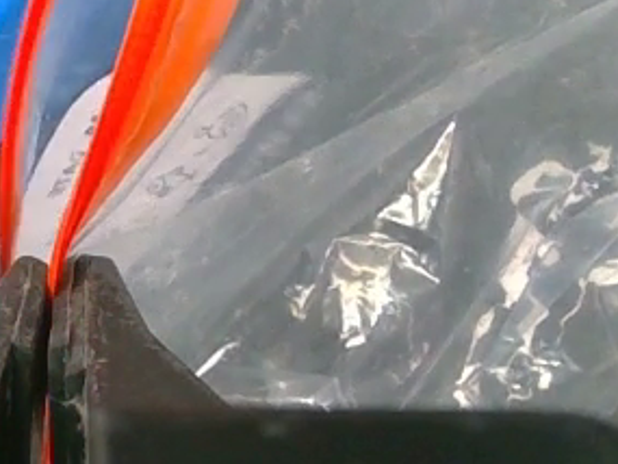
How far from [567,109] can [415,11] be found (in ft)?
0.218

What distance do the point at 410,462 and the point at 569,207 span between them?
1.038 ft

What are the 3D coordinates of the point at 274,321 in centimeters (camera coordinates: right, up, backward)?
(-1.5, -3.6, -38.6)

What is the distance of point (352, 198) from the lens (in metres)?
0.374

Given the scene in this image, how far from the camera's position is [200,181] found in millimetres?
404

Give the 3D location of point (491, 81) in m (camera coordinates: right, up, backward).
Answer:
(0.063, 0.054, -0.352)

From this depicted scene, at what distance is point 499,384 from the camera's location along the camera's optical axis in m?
0.348

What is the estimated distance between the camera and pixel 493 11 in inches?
13.87

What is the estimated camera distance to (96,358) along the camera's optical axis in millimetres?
96

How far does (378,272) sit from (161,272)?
0.304 feet

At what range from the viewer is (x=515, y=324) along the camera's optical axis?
0.347 metres

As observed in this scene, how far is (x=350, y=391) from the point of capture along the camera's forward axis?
0.371 metres

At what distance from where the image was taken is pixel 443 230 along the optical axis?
0.358 metres

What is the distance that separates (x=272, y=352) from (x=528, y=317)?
99mm

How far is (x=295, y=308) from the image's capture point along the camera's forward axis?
38.3 centimetres

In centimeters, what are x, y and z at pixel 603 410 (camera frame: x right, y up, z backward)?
(9.2, -5.7, -33.4)
